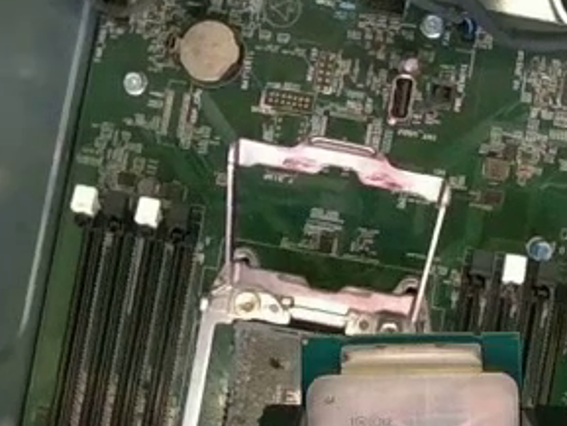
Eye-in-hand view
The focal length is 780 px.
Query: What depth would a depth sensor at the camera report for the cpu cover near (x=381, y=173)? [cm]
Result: 25.4
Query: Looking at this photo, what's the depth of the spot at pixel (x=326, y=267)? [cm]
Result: 25.8
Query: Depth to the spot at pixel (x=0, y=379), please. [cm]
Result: 25.7
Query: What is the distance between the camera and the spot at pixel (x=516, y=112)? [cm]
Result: 24.8
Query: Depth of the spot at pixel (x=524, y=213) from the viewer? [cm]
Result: 24.9
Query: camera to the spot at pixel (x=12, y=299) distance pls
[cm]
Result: 25.3
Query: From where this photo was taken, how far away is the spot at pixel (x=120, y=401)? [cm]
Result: 26.5
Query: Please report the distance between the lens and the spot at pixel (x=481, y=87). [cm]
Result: 25.0
